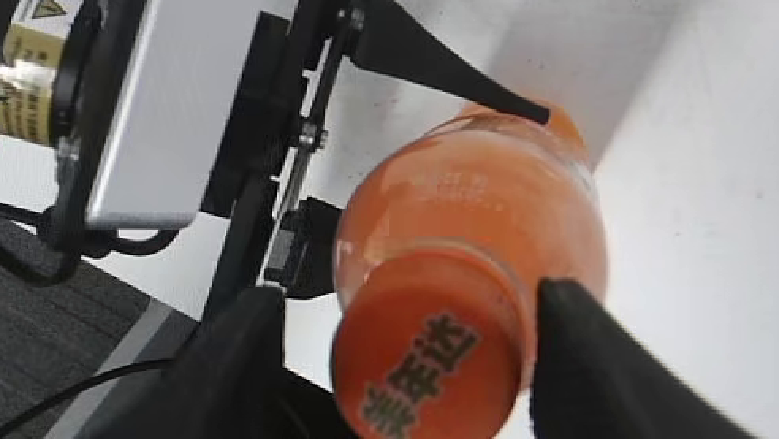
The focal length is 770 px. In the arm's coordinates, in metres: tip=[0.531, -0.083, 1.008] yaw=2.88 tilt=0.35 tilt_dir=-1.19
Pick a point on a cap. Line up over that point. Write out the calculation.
Cap: pixel (429, 377)
Where the gripper would land: (411, 345)
Gap right in the image ≈ 0.004 m
Gap up in the image ≈ 0.000 m
Image right, in the arm's axes = (cos(yaw), sin(yaw)) = (cos(2.88), sin(2.88)) = (-0.966, 0.259)
Image up, in the arm's axes = (-sin(yaw), cos(yaw)) = (-0.259, -0.966)
Move = gap right · image right + gap up · image up = 0.004 · (-0.966, 0.259) + 0.000 · (-0.259, -0.966) = (-0.004, 0.001) m
Target = tip + move = (0.531, -0.083) + (-0.004, 0.001) = (0.527, -0.082) m
Distance to move = √((-0.004)² + 0.001²) = 0.004 m
Lined up already (within 0.02 m)? 0.004 < 0.02, so yes
